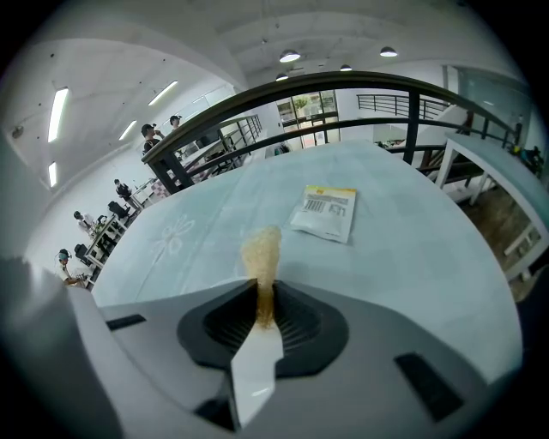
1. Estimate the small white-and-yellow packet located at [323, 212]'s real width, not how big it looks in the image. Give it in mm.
87 mm
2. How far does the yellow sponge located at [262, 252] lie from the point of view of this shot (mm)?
103 mm
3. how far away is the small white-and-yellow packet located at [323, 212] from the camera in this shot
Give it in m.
0.188 m
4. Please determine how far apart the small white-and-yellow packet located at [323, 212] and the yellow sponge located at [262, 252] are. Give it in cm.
12.9 cm
